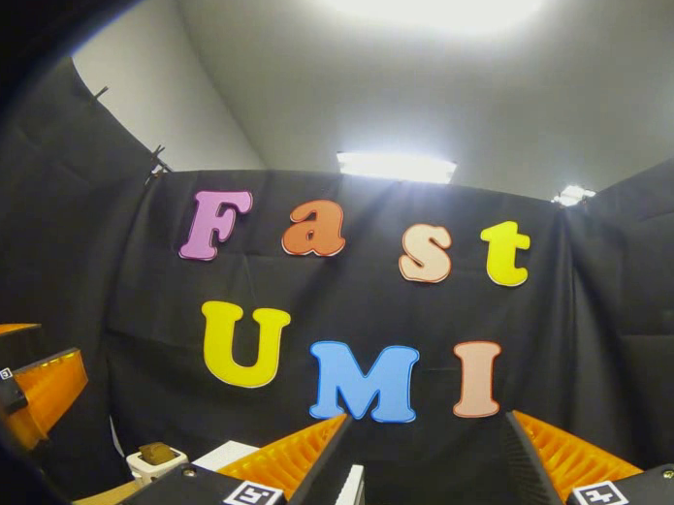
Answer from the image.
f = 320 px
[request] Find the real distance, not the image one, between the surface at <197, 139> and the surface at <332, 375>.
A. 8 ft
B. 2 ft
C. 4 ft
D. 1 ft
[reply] A
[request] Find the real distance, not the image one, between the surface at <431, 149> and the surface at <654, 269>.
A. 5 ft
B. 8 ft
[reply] B
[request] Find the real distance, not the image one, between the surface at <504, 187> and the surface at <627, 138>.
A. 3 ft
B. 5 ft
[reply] B
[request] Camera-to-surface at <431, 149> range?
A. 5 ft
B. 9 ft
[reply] B
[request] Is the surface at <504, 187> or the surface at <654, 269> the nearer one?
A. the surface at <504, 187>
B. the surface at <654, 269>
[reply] B
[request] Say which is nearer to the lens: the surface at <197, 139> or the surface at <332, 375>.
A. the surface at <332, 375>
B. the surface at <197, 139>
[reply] A
